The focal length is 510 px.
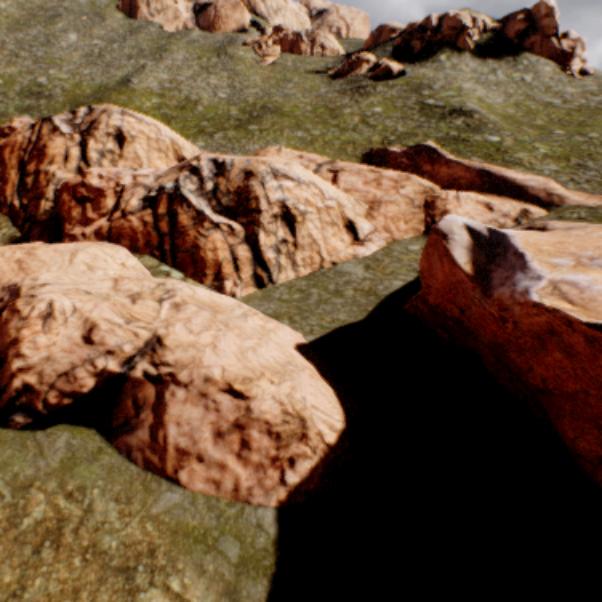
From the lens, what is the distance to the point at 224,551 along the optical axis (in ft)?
48.0

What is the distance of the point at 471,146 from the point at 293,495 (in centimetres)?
4065

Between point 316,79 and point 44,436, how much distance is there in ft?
216

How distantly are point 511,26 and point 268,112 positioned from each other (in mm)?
36963

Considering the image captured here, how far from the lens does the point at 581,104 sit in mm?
57681

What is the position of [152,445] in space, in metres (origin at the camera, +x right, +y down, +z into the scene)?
(-5.18, 4.98, 17.28)

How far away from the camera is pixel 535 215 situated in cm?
3491

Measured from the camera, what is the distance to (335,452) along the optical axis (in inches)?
657

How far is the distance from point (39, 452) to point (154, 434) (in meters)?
4.09

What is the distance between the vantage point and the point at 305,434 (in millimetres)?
16694

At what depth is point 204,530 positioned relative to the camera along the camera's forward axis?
49.8 ft

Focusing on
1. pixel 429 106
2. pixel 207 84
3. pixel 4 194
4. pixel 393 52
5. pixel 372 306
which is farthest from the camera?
pixel 393 52

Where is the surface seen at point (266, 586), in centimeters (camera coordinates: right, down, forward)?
(-100, 759, 1382)

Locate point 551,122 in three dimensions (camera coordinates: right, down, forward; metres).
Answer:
(24.23, -17.68, 53.34)

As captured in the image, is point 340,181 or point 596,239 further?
point 340,181

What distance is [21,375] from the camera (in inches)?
698

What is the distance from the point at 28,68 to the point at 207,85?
26.5m

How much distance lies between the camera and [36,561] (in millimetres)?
13976

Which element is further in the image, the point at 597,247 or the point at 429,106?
the point at 429,106

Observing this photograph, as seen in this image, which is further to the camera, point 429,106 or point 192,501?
point 429,106

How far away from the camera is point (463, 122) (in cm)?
5281

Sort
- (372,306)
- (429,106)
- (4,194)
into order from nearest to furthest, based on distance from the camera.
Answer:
(372,306) < (4,194) < (429,106)

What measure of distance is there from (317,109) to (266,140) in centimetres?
1280
